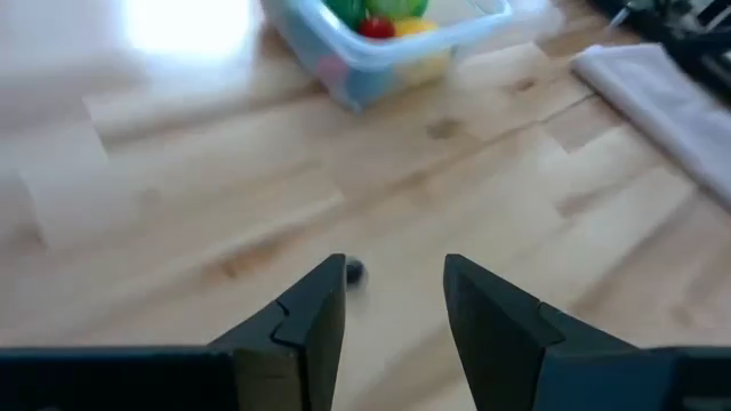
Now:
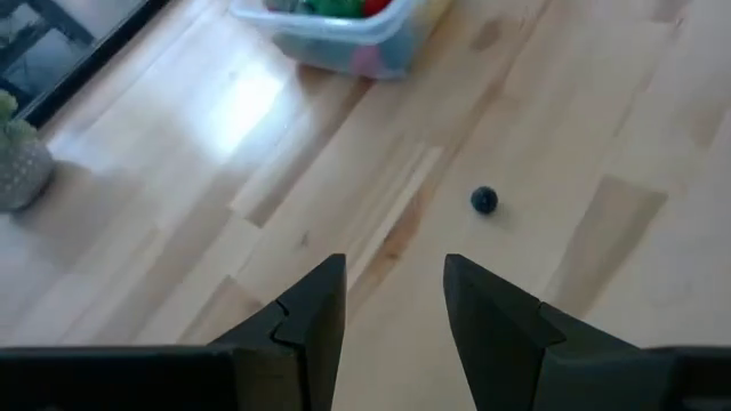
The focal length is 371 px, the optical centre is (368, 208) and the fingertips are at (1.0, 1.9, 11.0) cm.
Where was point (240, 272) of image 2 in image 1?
[38, 179]
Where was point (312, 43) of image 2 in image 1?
[293, 15]
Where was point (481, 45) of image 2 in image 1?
[433, 133]
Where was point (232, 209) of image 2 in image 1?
[88, 112]
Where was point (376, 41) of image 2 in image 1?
[352, 63]
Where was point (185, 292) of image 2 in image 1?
out of view
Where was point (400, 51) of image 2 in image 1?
[367, 88]
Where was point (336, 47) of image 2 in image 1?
[313, 38]
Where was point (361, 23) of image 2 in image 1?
[349, 36]
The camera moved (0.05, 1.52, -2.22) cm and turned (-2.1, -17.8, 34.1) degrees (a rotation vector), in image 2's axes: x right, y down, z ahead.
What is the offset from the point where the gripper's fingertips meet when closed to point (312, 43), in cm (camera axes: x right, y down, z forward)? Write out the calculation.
Match in image 1: (293, 15)
Lens distortion: small
Corrected for the turn = (293, 15) rotated by (2.1, 17.8, -34.1) degrees = (307, 50)
Shift in y = 50 - 43 = 7 px, too small to triangulate
Estimated depth ~ 30.1 cm
Right of the camera = (x - centre x) * depth / focal length = (312 - 368) * 30.1 / 371 = -4.5 cm
Down from the camera = (y - centre y) * depth / focal length = (43 - 208) * 30.1 / 371 = -13.4 cm
Offset = (right, down, depth) - fingertips = (-4.5, -13.4, 30.1) - (1.0, 1.9, 11.0) = (-5.5, -15.3, 19.1) cm
If I closed now, would that point be between the fingertips? no
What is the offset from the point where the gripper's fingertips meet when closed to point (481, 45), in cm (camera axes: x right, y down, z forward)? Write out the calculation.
Match in image 1: (433, 133)
Lens distortion: small
Corrected for the turn = (433, 133) rotated by (2.1, 17.8, -34.1) degrees = (491, 51)
Shift in x = 491 - 481 = 10 px
Pixels from centre = 491 - 368 = 123 px
Depth = (focal length * move right - pixels from centre * move ahead) / shift = (371 * 0.05 - 123 * (-2.22)) / 10 = (18.55 - (-273.06)) / 10 = 291.61 / 10 = 29.2 cm
Right of the camera ~ 9.0 cm
Down from the camera ~ -13.0 cm
Offset = (right, down, depth) - fingertips = (9.0, -13.0, 29.2) - (1.0, 1.9, 11.0) = (8.0, -14.9, 18.2) cm
If I closed now, would that point be between the fingertips? no
